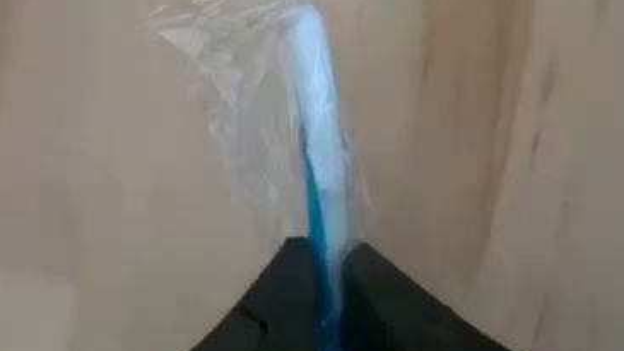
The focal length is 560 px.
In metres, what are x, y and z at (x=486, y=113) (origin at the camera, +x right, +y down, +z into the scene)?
(0.040, -0.014, 0.131)

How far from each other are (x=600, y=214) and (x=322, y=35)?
0.076 meters

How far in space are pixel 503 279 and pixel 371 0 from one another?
7.2 cm

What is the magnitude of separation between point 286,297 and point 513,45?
89 mm

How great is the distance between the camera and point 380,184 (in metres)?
0.130

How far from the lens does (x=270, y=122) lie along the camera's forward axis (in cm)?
13.2

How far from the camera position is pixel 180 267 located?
129mm

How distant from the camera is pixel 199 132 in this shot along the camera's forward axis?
13.2 cm

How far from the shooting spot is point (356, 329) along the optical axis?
0.084 metres

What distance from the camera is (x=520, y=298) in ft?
0.412

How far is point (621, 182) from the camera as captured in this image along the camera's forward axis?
0.420 ft

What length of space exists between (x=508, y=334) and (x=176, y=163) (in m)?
0.085

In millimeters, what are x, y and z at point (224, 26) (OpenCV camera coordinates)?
(-22, -37, 136)

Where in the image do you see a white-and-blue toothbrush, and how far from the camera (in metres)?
[312,112], 0.132 metres

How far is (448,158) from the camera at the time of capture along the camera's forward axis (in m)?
0.130
